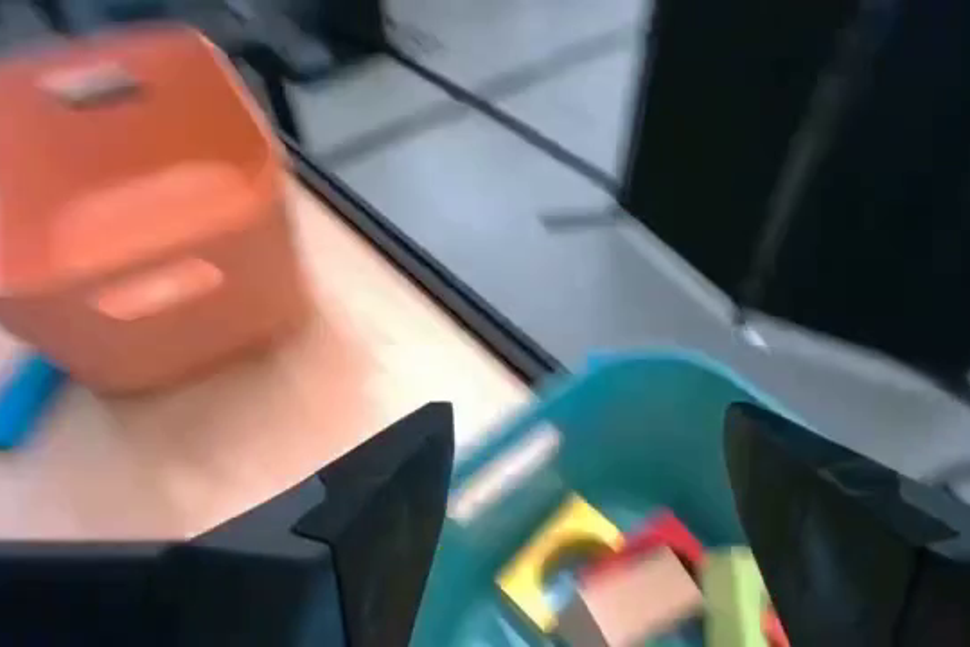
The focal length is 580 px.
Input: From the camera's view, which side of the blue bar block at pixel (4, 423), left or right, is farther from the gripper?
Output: left
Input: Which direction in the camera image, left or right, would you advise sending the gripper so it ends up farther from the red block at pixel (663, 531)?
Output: left
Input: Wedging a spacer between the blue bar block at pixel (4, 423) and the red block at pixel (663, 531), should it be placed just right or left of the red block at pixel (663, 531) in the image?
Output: left
